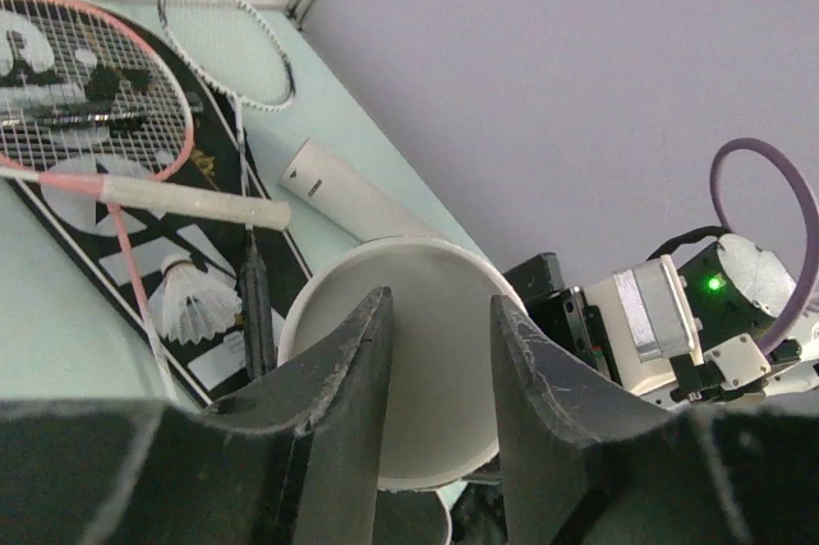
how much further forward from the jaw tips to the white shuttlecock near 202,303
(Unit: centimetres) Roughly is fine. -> 19 centimetres.
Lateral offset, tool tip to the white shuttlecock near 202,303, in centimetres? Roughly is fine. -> Left: 22 centimetres.
